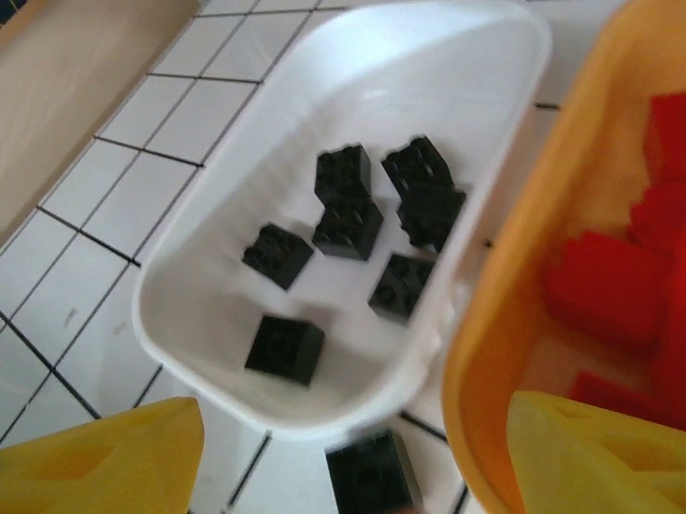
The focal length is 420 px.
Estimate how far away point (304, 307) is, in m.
0.25
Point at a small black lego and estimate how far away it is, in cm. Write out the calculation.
Location: (370, 471)
Endpoints: (332, 487), (410, 468)
Apparent size = sqrt((410 - 332)^2 + (487 - 468)^2) = 80 px
Real size: about 3.4 cm
Depth = focal length * real size / apparent size = 420 * 3.4 / 80 = 17.9 cm
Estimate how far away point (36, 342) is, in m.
0.35
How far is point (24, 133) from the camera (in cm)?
48.7
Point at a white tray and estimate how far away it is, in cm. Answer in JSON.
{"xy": [448, 72], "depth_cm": 27.1}
